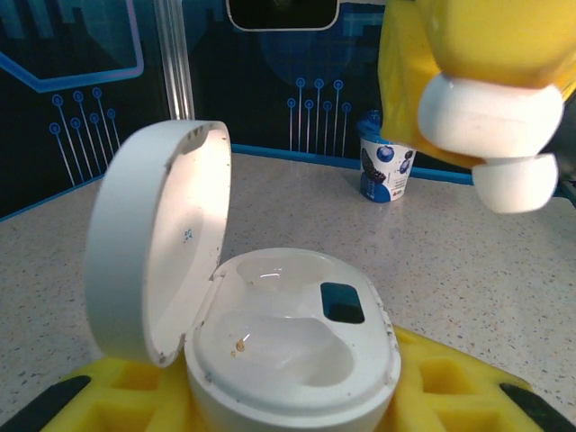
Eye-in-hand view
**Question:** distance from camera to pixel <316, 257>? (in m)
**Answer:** 0.095 m

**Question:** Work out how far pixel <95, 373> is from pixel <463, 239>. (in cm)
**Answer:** 42.1 cm

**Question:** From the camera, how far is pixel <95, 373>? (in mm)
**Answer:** 63 mm

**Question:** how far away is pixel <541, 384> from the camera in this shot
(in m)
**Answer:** 0.242 m

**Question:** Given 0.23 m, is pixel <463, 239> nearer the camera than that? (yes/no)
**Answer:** no

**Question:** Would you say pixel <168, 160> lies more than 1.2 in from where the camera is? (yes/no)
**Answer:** yes

